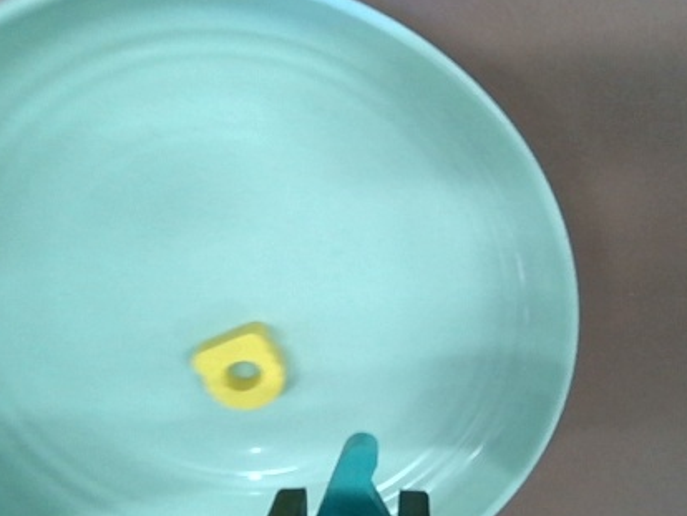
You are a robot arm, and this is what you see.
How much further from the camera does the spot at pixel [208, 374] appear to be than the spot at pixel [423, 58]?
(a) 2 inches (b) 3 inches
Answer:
a
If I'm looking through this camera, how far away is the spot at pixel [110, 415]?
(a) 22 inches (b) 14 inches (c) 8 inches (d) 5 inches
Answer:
c
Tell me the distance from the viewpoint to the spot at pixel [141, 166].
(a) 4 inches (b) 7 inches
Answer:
b
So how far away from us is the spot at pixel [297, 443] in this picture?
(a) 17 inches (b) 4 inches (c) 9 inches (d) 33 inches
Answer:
c
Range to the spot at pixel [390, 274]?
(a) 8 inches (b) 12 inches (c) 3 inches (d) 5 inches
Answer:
a
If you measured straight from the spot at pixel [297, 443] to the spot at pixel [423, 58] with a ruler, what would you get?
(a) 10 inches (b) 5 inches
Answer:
b
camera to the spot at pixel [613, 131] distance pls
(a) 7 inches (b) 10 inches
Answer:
a
